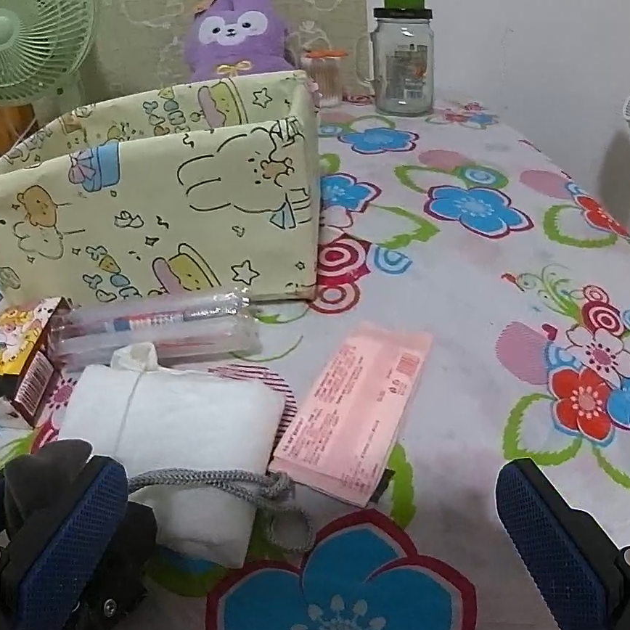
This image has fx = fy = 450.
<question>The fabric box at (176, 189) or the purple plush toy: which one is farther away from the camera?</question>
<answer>For the fabric box at (176, 189) versus the purple plush toy, the deeper object is the purple plush toy.</answer>
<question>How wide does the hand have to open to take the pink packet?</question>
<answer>The real width of the pink packet is roughly 38 mm.</answer>
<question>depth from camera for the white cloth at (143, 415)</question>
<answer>The white cloth at (143, 415) has a depth from the camera of 157 mm.</answer>
